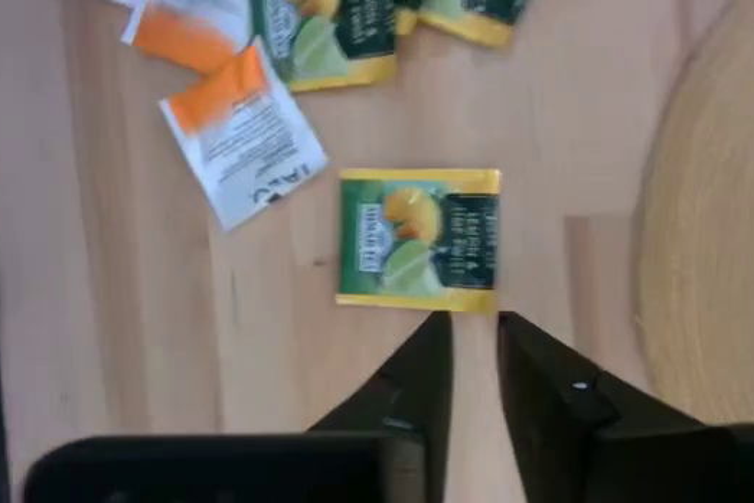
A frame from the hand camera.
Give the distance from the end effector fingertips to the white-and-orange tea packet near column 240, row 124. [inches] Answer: 7.4
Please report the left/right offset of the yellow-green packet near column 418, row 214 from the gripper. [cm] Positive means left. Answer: 2.0
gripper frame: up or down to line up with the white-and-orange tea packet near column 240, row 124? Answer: up
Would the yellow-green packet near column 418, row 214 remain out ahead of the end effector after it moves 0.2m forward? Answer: No.
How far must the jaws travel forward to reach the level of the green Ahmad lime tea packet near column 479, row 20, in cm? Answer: 14.4
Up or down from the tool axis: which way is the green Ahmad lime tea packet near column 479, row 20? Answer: up
